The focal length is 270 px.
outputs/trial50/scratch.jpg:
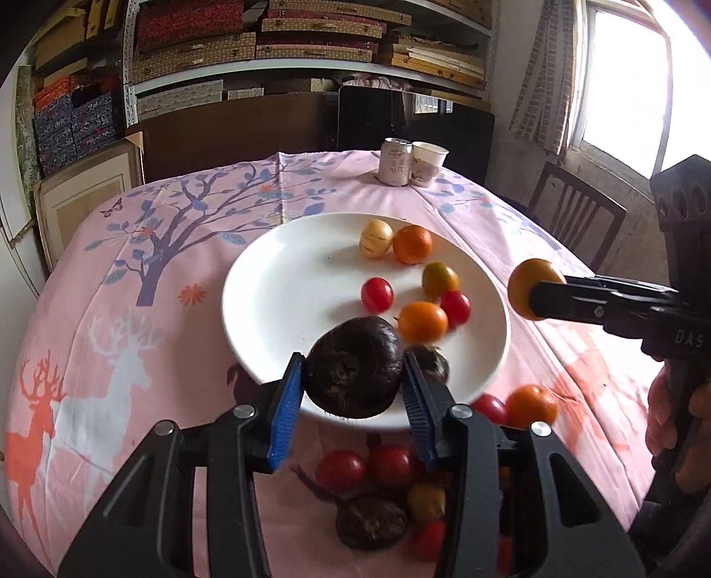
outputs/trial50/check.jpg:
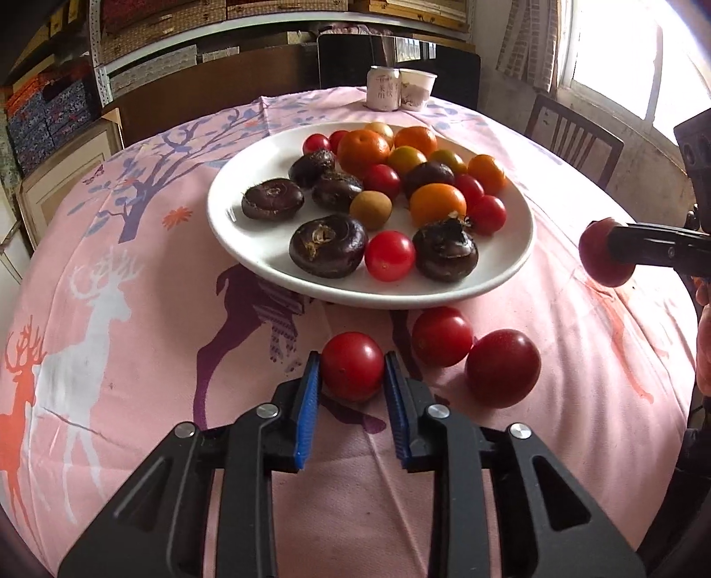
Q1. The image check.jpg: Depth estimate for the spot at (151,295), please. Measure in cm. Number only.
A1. 15.8

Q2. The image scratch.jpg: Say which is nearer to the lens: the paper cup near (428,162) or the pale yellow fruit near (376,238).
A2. pale yellow fruit

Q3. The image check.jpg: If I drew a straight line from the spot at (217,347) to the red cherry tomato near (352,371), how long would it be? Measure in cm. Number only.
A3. 8.4

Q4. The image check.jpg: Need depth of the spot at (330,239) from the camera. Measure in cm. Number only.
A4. 15.1

